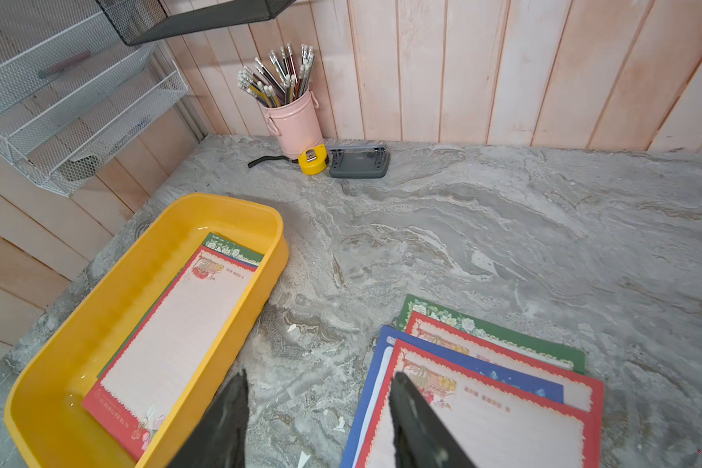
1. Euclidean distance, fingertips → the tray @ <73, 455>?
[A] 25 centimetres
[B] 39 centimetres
[B]
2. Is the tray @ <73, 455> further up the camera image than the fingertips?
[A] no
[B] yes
[A]
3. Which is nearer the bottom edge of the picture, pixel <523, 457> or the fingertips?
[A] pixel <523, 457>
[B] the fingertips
[A]
